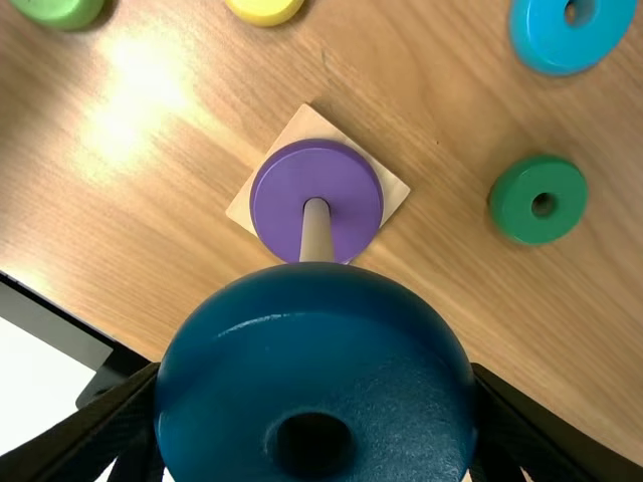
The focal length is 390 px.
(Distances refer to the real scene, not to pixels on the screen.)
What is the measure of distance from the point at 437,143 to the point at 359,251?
0.086m

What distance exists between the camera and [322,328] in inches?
2.73

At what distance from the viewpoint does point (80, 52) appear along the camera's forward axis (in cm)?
22.8

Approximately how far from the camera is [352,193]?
23.3cm

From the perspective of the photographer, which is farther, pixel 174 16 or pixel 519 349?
pixel 519 349

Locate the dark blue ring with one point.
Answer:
(232, 351)

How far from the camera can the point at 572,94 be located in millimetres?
238

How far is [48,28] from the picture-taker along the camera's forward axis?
0.224 m

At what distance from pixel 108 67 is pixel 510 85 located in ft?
0.800

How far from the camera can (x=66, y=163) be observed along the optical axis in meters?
0.252

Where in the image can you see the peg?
[316,234]

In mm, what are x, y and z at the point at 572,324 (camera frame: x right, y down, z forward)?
(199, 64, 299)

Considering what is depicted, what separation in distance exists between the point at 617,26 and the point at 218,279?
0.283 meters

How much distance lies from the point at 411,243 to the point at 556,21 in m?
0.150

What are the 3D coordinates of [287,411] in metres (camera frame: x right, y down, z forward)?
(-0.005, 0.032, 0.074)

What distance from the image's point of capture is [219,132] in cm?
24.6

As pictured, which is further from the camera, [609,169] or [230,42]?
[609,169]

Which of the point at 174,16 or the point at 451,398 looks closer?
the point at 451,398

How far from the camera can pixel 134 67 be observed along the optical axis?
23.2 centimetres
